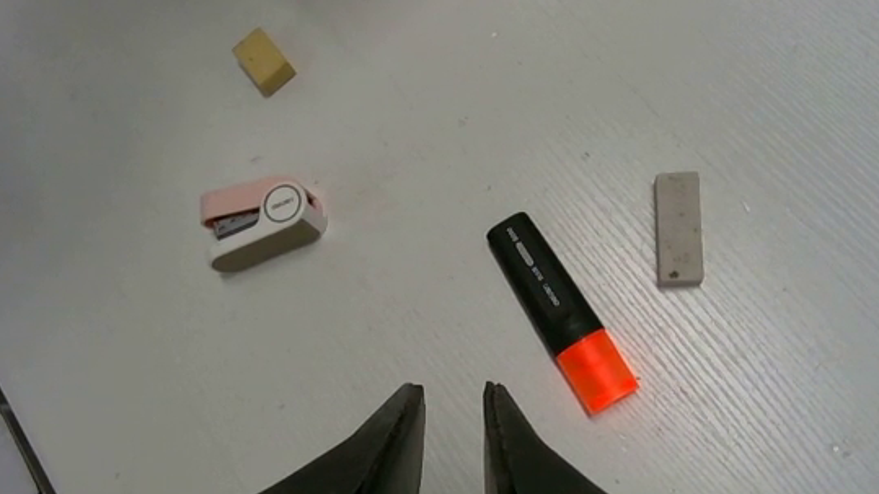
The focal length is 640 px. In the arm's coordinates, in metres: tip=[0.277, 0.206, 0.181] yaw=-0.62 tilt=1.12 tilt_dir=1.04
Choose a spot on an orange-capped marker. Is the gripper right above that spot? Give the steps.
Orange-capped marker: at (571, 331)
Where the gripper would land: (529, 440)
Offset right in the image ~ 0.021 m
Offset up in the image ~ 0.050 m
Image right, in the arm's axes = (cos(yaw), sin(yaw)) = (cos(-0.62), sin(-0.62)) = (0.814, -0.581)
Image up, in the arm's axes = (-sin(yaw), cos(yaw)) = (0.581, 0.814)
Move = offset right * image right + offset up * image up = 0.021 * (0.814, -0.581) + 0.050 * (0.581, 0.814) = (0.046, 0.028) m
New position = tip + move = (0.277, 0.206) + (0.046, 0.028) = (0.323, 0.234) m
Length of the move = sqrt(0.046**2 + 0.028**2) = 0.054 m
Lined up (within 0.02 m)? 0.054 >= 0.02, so no
